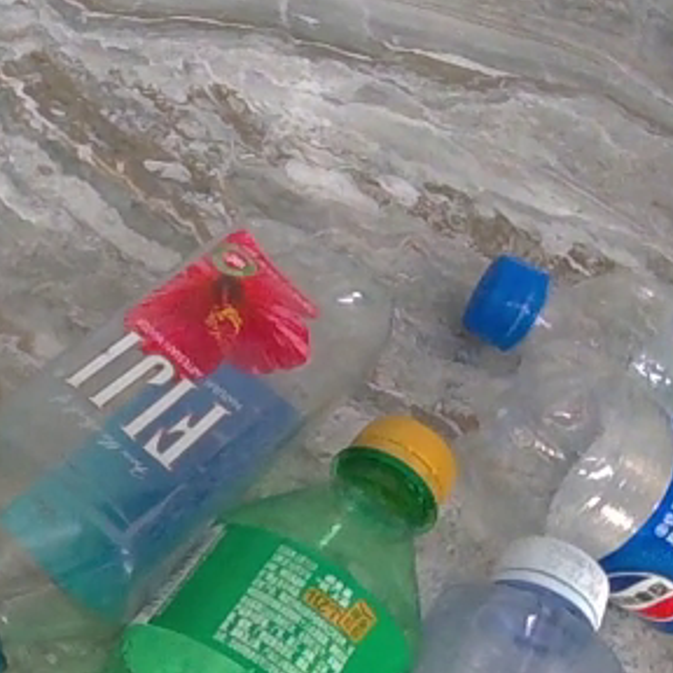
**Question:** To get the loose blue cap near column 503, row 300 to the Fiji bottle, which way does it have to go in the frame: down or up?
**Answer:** Down.

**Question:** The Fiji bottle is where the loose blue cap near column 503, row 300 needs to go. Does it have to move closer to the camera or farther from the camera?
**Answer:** Closer.

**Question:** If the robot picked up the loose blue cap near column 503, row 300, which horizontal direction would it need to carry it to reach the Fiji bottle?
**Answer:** Left.

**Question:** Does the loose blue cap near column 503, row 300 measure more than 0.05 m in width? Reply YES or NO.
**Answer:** NO.

